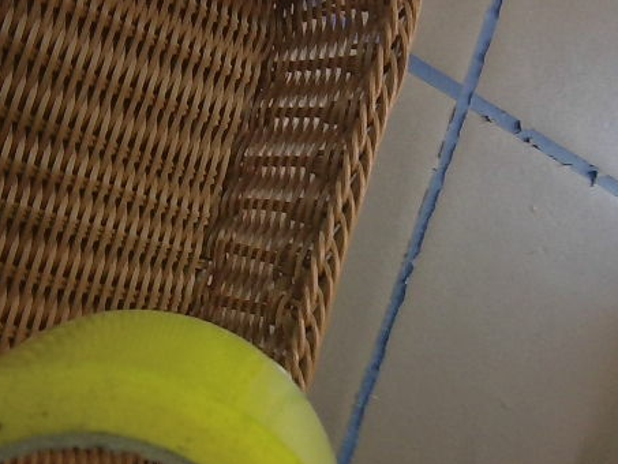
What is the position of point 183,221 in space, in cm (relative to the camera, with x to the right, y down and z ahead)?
(-5.9, -0.5, 29.4)

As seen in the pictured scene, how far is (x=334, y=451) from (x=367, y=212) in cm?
13.4

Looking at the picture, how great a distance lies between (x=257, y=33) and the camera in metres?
0.299

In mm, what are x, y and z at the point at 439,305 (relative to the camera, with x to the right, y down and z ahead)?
(78, 43, 385)

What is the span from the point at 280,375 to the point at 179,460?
4.0 centimetres

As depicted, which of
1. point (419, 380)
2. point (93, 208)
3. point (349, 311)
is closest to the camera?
point (93, 208)

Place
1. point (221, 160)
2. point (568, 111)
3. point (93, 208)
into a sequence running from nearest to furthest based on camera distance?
point (93, 208) < point (221, 160) < point (568, 111)

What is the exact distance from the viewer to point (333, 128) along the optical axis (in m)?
0.272

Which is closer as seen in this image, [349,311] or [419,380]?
[349,311]

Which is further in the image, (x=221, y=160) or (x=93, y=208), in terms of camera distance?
(x=221, y=160)

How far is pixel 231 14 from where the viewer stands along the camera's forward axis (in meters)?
0.291

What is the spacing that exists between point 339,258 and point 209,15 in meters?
0.126

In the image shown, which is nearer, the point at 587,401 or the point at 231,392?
the point at 231,392

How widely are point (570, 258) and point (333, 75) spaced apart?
24.2 centimetres

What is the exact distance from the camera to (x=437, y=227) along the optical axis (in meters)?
0.378

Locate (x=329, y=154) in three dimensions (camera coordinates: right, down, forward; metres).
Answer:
(0.009, -0.033, 0.269)

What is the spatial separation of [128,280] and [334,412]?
0.466 feet

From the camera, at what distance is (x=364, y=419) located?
1.202ft

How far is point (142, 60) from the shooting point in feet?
0.902

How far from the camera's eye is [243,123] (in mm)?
300

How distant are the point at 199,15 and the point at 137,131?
6.0 cm

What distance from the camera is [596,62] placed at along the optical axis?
429 mm

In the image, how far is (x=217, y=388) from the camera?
11.5 centimetres
